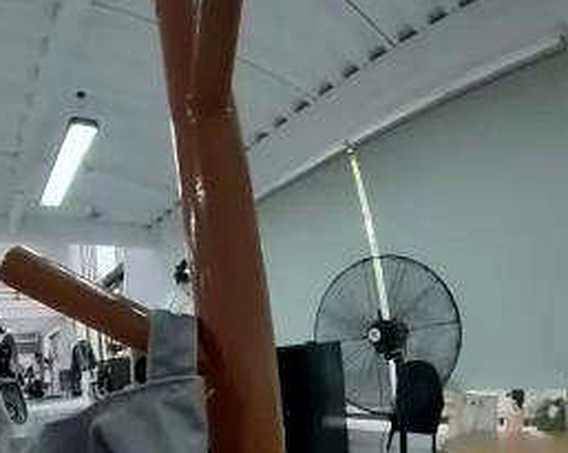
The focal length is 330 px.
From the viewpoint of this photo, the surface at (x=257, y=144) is 10.8 feet away.
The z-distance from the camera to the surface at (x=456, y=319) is 4.8 feet.
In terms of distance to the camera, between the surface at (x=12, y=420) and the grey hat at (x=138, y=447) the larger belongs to the surface at (x=12, y=420).
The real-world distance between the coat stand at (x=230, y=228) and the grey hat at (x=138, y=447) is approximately 0.3 feet.
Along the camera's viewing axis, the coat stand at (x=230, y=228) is 0.5 feet out.
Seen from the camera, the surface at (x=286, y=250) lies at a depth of 10.5 feet.
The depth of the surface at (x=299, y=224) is 10.4 feet.
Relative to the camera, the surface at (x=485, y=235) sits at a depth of 7.2 feet.
